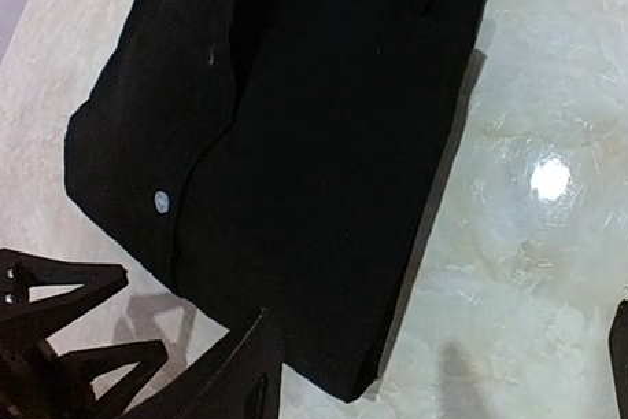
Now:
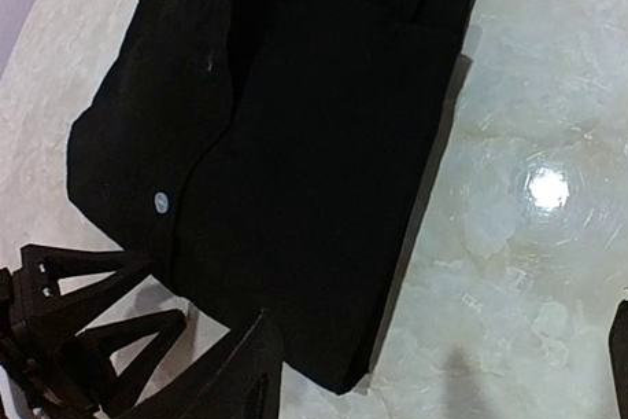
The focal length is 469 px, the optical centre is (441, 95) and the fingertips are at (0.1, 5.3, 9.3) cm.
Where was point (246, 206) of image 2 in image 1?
[249, 207]
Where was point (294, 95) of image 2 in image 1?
[299, 90]
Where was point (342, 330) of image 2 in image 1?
[350, 336]
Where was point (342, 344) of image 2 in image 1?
[349, 349]
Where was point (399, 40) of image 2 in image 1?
[410, 34]
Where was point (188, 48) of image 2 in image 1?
[189, 40]
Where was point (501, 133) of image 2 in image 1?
[516, 133]
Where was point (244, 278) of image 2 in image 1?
[247, 280]
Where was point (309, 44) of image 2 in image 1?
[315, 37]
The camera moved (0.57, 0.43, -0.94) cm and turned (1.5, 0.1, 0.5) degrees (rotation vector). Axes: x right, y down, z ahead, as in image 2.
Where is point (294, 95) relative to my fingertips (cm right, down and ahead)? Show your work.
In image 1: (299, 90)
Lens distortion: small
Without the rotation = (299, 90) rotated by (-1.5, -0.1, -0.5) degrees = (298, 104)
Disparity in y = 104 - 95 = 9 px, too small to triangulate
Estimated depth ≈ 22.9 cm
Right of the camera ≈ -7.4 cm
Down from the camera ≈ 0.0 cm
From the fingertips = (right, down, depth) - fingertips = (-7.4, 0.0, 22.9) - (0.1, 5.3, 9.3) = (-7.5, -5.3, 13.6) cm
Between the fingers? no
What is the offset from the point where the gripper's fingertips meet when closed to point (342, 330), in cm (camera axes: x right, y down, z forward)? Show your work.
In image 1: (350, 336)
Lens distortion: noticeable, but triangulation still works here
Without the rotation = (350, 336) rotated by (-1.5, -0.1, -0.5) degrees = (350, 353)
Disparity in y = 353 - 330 = 23 px
Pixels from centre = 353 - 95 = 258 px
Depth = (focal length × move down - pixels from centre × move ahead) / disparity = (469 × 0.43 - 258 × (-0.94)) / 23 = (201.67 - (-242.52)) / 23 = 444.19 / 23 = 19.3 cm
Right of the camera ≈ -4.5 cm
Down from the camera ≈ 10.7 cm
From the fingertips = (right, down, depth) - fingertips = (-4.5, 10.7, 19.3) - (0.1, 5.3, 9.3) = (-4.6, 5.4, 10.0) cm
Between the fingers? no
